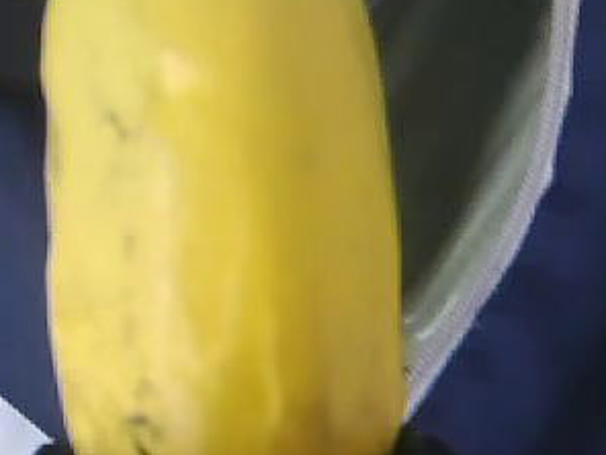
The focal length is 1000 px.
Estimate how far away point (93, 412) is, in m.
0.101
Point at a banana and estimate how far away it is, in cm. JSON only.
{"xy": [226, 251], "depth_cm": 9.2}
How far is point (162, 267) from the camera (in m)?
0.093
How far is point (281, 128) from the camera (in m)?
0.093
